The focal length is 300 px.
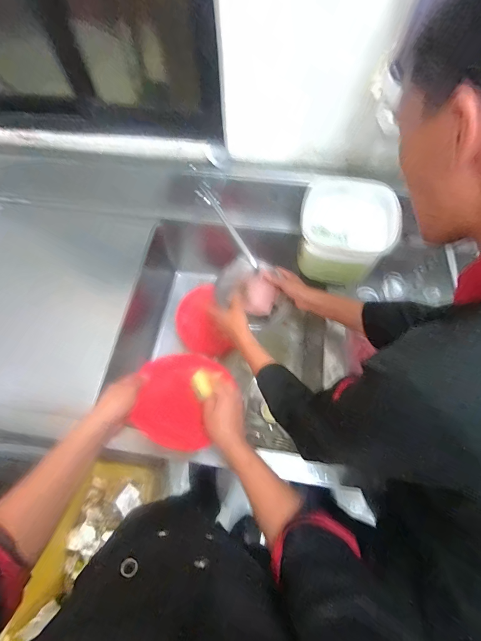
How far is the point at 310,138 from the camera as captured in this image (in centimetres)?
78.6

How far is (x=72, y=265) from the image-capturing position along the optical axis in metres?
1.03

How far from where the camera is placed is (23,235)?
95.1cm

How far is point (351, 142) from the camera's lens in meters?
0.78

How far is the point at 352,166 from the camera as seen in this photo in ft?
2.64

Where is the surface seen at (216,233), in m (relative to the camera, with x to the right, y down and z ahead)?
(-0.088, -0.312, 1.094)

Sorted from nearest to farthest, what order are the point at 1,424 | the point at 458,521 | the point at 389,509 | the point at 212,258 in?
1. the point at 458,521
2. the point at 389,509
3. the point at 1,424
4. the point at 212,258

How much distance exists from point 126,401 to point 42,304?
2.287ft

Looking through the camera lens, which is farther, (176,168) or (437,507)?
(176,168)

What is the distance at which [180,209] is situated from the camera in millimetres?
1042

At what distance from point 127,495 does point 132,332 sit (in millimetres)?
725

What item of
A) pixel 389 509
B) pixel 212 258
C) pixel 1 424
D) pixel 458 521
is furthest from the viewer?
pixel 212 258

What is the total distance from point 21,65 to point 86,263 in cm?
54.1

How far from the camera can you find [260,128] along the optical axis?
0.77 metres

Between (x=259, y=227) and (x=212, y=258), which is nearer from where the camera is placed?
(x=259, y=227)

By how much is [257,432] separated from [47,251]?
0.88m

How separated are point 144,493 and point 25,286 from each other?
3.020 feet

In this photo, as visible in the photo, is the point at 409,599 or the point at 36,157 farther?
the point at 36,157

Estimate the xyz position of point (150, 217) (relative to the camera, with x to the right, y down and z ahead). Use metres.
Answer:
(-0.314, -0.357, 1.058)

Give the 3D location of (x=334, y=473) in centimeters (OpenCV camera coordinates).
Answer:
(20.7, 33.6, 66.9)

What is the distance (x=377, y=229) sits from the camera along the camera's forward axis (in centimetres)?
76.5

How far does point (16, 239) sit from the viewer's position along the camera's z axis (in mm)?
949

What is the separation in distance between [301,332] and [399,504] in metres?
0.58
